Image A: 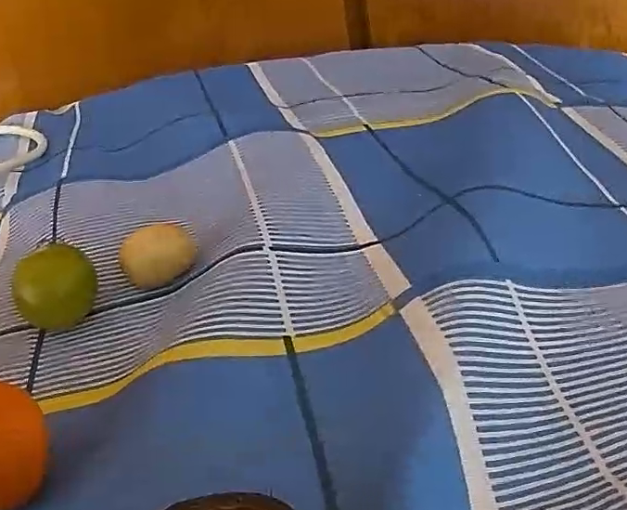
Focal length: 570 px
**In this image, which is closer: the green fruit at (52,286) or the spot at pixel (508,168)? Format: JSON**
{"value": "green fruit at (52,286)"}

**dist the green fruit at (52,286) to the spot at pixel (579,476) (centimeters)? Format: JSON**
{"value_cm": 18.1}

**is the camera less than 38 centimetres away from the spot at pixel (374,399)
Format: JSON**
{"value": true}

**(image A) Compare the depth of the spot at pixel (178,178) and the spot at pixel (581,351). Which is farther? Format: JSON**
{"value": "spot at pixel (178,178)"}

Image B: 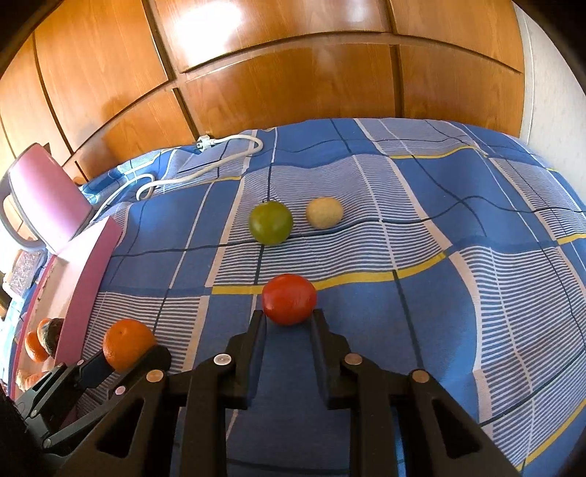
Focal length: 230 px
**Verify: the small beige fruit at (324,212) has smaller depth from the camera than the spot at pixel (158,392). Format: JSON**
{"value": false}

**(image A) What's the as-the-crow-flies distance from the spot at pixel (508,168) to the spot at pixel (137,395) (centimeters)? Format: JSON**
{"value_cm": 18.3}

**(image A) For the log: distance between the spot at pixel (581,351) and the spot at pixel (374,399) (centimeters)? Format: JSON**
{"value_cm": 7.2}

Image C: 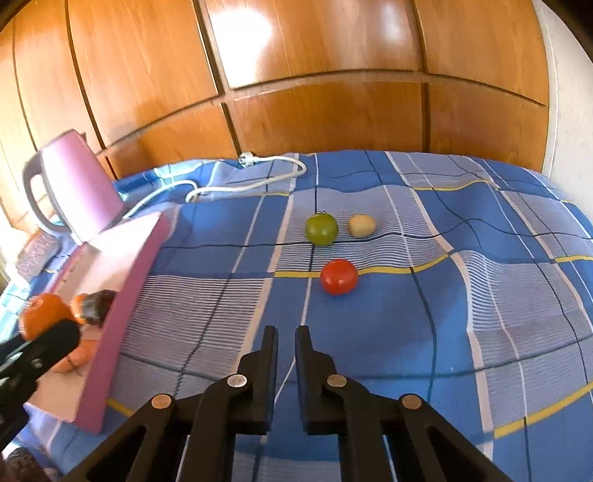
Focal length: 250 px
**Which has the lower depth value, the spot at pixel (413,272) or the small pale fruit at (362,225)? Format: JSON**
{"value": "spot at pixel (413,272)"}

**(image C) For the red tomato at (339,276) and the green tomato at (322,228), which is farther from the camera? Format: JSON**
{"value": "green tomato"}

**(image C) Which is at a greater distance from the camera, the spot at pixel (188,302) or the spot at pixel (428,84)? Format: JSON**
{"value": "spot at pixel (428,84)"}

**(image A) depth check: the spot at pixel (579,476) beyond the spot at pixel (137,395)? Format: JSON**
{"value": false}

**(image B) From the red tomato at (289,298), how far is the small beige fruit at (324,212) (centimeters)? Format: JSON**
{"value_cm": 7.6}

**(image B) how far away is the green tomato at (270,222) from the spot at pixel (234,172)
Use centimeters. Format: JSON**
{"value_cm": 14.1}

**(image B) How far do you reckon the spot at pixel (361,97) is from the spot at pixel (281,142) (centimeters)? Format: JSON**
{"value_cm": 18.4}

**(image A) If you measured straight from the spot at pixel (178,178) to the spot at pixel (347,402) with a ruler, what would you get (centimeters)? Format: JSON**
{"value_cm": 17.0}

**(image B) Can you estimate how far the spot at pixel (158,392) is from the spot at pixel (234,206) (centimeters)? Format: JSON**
{"value_cm": 18.9}

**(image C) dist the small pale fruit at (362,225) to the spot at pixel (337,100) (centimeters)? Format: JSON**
{"value_cm": 30.3}

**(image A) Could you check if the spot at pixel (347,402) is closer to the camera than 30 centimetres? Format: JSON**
{"value": true}

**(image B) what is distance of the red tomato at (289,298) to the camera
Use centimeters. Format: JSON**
{"value_cm": 11.5}

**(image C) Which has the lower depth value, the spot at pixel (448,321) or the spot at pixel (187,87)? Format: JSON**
{"value": "spot at pixel (448,321)"}

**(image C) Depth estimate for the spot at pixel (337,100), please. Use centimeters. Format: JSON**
{"value_cm": 40.6}

